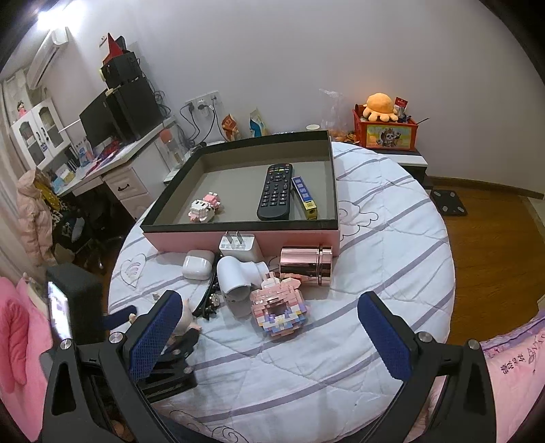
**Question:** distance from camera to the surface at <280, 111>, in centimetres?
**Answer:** The z-distance from the camera to the surface at <280, 111> is 108.5 cm.

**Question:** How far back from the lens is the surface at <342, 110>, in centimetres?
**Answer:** Relative to the camera, the surface at <342, 110> sits at a depth of 96.8 cm.

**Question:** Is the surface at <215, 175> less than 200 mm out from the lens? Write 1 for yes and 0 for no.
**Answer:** 0

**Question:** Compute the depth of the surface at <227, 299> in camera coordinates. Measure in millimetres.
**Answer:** The estimated depth of the surface at <227, 299> from the camera is 214 mm.

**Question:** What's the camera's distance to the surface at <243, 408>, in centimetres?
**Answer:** The estimated depth of the surface at <243, 408> from the camera is 14.6 cm.

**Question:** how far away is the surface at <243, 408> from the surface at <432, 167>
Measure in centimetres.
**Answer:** The vector from the surface at <432, 167> to the surface at <243, 408> has a length of 165.1 cm.

